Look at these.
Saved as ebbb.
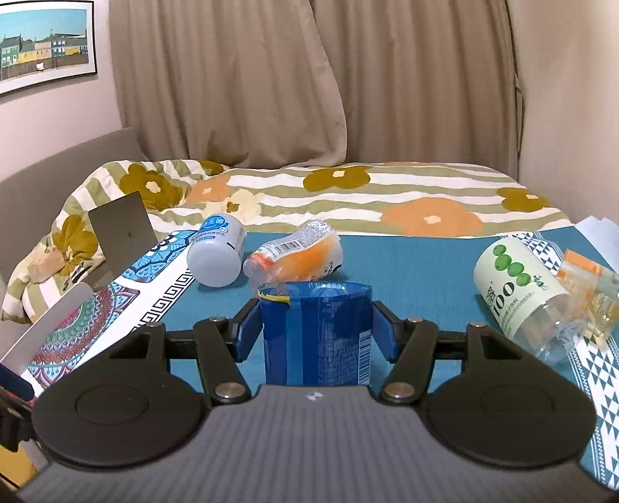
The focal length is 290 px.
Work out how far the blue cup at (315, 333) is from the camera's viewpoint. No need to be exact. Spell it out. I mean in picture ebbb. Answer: four inches
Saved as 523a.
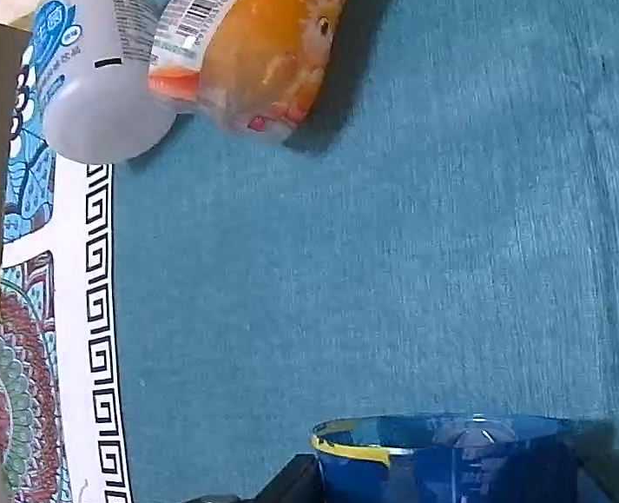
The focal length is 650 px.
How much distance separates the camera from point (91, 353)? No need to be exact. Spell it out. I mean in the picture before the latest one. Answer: eight inches
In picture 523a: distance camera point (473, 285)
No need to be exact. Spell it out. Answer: seven inches
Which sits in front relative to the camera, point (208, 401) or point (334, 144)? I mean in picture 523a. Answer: point (334, 144)
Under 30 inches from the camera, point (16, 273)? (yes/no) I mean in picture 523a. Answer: yes
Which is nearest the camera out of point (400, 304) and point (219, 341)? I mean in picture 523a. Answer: point (400, 304)
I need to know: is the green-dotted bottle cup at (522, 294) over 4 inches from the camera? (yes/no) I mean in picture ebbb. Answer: yes
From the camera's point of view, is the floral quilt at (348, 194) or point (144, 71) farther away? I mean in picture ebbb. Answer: point (144, 71)
